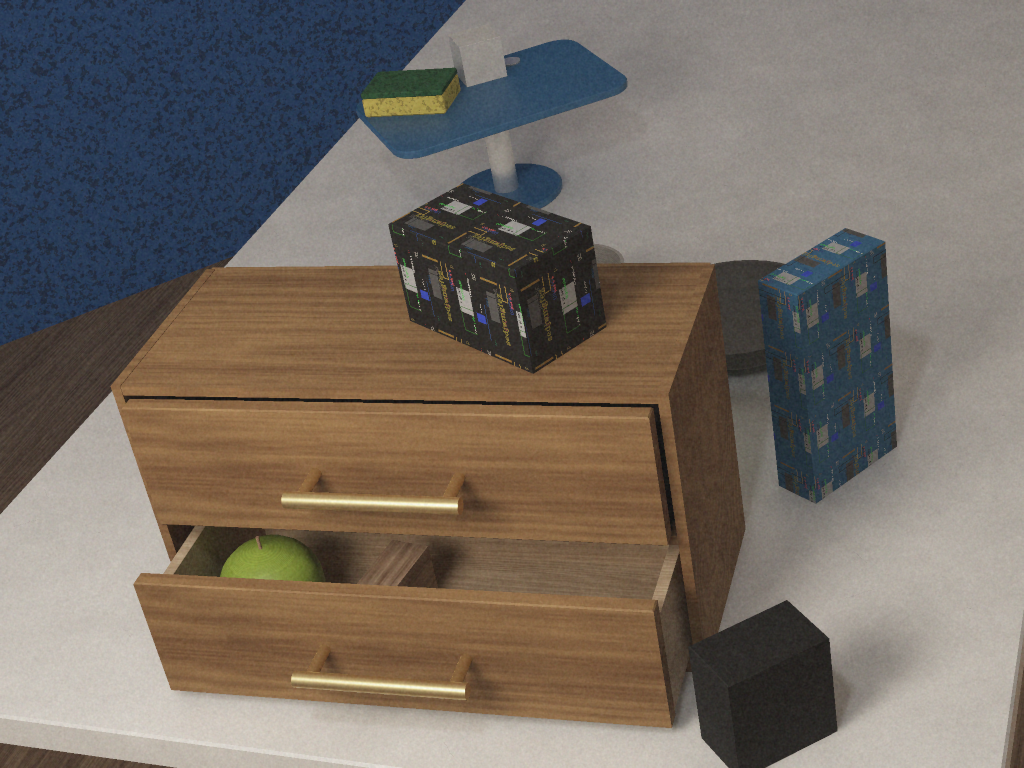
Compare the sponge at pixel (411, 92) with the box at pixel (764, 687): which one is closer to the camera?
the box
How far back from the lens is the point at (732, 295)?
around 1.53 meters
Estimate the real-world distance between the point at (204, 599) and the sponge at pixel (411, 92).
around 0.72 meters
